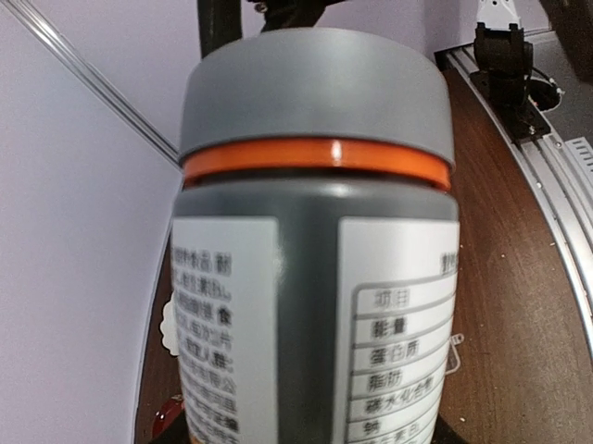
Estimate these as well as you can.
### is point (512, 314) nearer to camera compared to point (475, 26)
Yes.

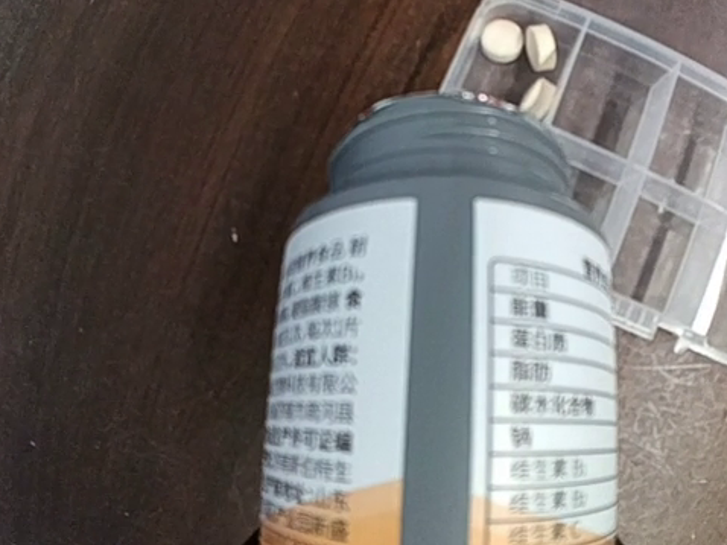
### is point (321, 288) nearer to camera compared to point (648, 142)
Yes.

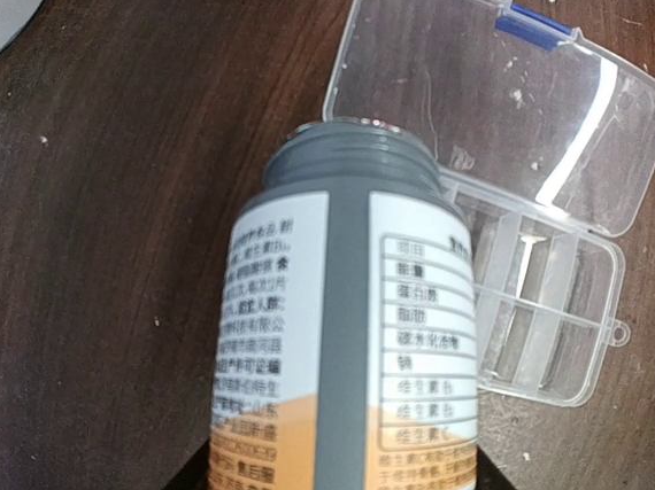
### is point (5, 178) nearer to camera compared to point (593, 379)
No.

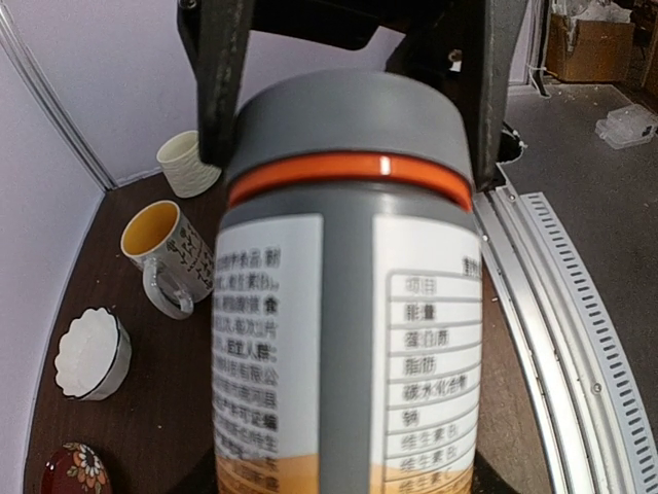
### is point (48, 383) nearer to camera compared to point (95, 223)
Yes.

